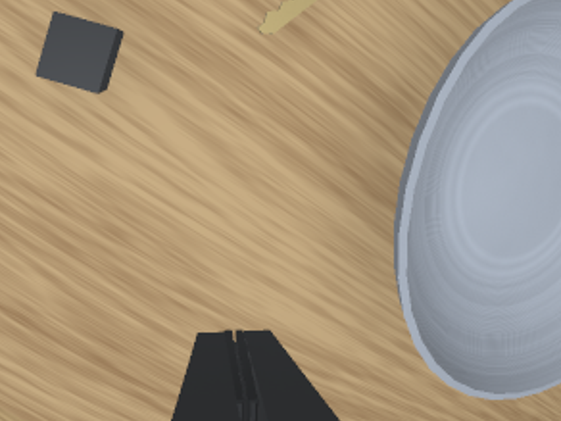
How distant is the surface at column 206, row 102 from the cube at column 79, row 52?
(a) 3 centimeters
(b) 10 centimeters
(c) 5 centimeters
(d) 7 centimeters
(c) 5 centimeters
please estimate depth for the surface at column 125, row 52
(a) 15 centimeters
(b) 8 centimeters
(a) 15 centimeters
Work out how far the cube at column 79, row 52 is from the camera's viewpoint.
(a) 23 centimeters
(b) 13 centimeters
(b) 13 centimeters
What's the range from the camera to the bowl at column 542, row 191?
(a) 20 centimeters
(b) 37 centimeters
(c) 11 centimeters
(a) 20 centimeters
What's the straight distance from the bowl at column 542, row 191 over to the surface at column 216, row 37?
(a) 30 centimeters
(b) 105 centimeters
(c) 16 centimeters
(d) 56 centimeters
(c) 16 centimeters
